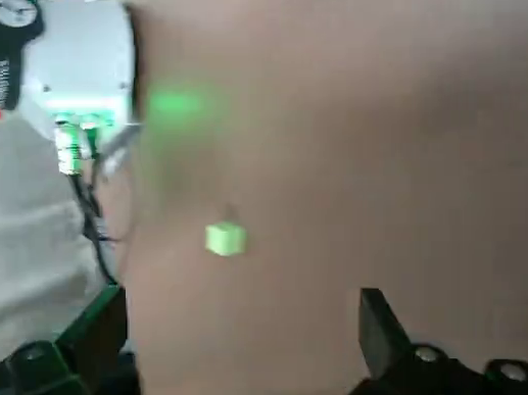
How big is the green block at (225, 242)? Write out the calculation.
Physical span ≈ 2.7 cm
Edge pixels: (225, 221), (225, 255)
Span in pixels = 255 - 221 = 34 px
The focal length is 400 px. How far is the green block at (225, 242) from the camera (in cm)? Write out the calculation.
Distance from the camera = focal length * physical span / span in pixels = 400 * 2.7 / 34 = 31.8 cm
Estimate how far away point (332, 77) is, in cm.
23.8
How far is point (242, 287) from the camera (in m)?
0.322
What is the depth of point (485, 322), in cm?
18.4
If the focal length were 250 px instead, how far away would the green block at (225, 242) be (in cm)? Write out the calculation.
Distance from the camera = focal length * physical span / span in pixels = 250 * 2.7 / 34 = 19.9 cm
